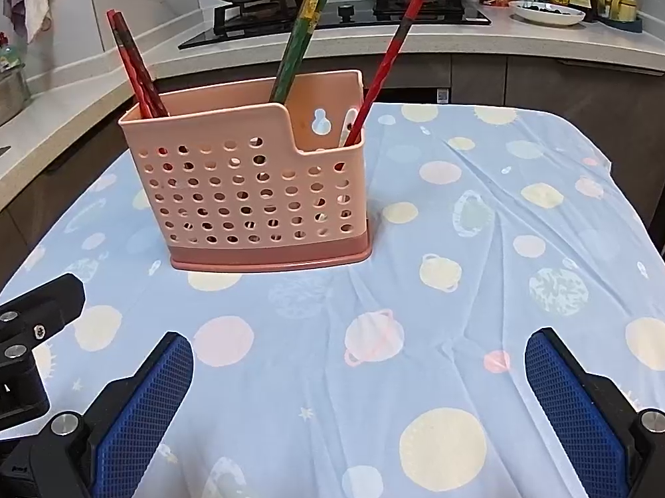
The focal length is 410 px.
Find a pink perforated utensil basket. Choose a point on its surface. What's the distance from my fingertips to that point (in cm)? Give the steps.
Where the fingertips would meet: at (363, 335), depth ≈ 12.9 cm
Pink perforated utensil basket: at (251, 184), depth ≈ 29.4 cm
Ahead = object depth - fingertip depth = 29.4 - 12.9 = 16.5 cm
Right of the fingertips ≈ -8.0 cm
Down from the fingertips ≈ -6.4 cm
Total distance = sqrt(ahead^2 + right^2 + down^2) = sqrt(16.5^2 + (-8.0)^2 + (-6.4)^2) = 19.4 cm
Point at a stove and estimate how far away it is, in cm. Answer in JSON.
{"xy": [270, 16], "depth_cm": 99.1}
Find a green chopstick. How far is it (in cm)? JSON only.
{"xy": [310, 7], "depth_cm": 26.9}
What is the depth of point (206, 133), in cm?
26.6
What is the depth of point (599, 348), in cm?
25.1
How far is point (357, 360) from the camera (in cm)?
26.7
